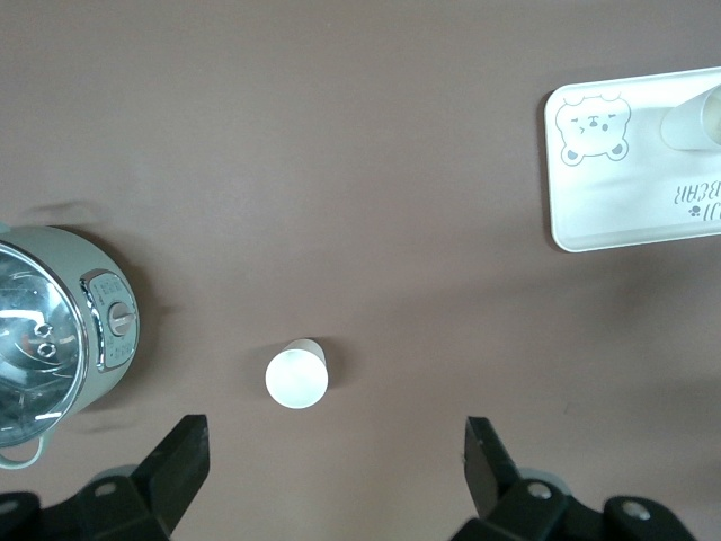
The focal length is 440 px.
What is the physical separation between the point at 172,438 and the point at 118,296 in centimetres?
47.2

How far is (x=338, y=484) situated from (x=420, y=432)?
5.76 inches

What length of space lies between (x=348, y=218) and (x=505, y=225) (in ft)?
0.709

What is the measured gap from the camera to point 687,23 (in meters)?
0.572

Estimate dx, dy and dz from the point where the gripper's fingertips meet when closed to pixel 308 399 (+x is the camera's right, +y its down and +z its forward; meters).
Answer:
(-0.058, 0.090, 0.370)

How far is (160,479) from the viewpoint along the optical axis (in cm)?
11.7

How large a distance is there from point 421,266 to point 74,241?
17.64 inches

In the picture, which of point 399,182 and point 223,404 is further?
point 223,404

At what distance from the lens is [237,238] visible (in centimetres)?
59.6

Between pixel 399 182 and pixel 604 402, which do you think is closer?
pixel 399 182

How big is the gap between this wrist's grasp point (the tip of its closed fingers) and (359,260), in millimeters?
447

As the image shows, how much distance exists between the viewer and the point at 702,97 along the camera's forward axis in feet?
1.682

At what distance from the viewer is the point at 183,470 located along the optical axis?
0.426ft

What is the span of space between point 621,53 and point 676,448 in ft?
1.892

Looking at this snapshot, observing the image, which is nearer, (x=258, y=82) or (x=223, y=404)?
(x=258, y=82)

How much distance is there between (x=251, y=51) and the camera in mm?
562

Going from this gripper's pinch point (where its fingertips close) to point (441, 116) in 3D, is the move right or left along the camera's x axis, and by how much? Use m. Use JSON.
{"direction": "right", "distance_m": 0.113}

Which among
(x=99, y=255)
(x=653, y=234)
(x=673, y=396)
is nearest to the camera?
(x=99, y=255)

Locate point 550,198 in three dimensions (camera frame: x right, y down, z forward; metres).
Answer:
(0.255, -0.105, 0.597)

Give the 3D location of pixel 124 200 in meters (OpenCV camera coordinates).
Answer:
(-0.323, -0.102, 0.584)

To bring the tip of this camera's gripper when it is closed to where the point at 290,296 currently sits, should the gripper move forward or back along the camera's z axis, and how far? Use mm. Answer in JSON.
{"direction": "forward", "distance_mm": 445}

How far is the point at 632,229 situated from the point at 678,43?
0.249 meters

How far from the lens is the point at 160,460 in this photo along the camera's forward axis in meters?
0.119

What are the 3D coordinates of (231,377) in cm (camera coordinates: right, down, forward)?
(-18.9, 14.5, 62.3)

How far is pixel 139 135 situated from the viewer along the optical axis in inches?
22.56

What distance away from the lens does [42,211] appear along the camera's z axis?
583 millimetres

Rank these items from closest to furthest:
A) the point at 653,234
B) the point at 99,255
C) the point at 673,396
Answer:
1. the point at 99,255
2. the point at 653,234
3. the point at 673,396
